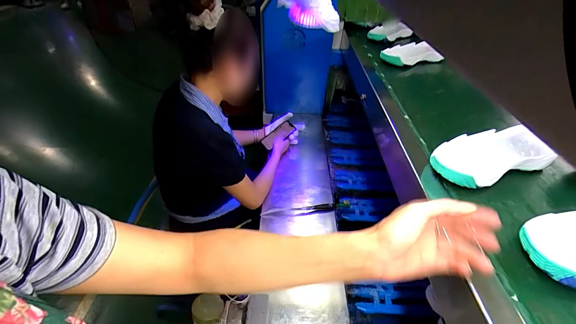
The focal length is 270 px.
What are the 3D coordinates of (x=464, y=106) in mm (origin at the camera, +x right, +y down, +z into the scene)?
(382, -119, 576)

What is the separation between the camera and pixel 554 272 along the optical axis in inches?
11.24

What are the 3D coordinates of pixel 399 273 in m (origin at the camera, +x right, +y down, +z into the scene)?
(0.120, 0.119, 0.286)

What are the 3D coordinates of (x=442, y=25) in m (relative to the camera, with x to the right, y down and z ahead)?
(0.575, -0.507, 0.989)

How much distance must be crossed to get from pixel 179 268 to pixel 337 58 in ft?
3.46

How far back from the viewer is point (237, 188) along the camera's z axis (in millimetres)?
763

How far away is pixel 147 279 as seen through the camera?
0.30 meters

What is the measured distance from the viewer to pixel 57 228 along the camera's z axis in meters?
0.21

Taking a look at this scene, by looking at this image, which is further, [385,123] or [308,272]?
[385,123]

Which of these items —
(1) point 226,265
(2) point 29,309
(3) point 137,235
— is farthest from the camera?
(1) point 226,265

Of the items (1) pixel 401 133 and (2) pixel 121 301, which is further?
(2) pixel 121 301

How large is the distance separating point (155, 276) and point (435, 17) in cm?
119.8

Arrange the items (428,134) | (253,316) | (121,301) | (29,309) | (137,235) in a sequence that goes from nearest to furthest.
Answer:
(29,309), (137,235), (428,134), (253,316), (121,301)

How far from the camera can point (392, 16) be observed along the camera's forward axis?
38.54 inches

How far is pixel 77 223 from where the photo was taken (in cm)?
22.6

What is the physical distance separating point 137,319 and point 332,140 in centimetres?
119.9

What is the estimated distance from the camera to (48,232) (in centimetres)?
20.4

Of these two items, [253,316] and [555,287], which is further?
[253,316]

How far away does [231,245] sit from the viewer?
1.092ft

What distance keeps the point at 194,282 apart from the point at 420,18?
3.736 ft

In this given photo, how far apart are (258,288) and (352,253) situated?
12.4 centimetres

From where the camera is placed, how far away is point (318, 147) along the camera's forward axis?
59.17 inches

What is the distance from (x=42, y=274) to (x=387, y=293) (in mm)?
712
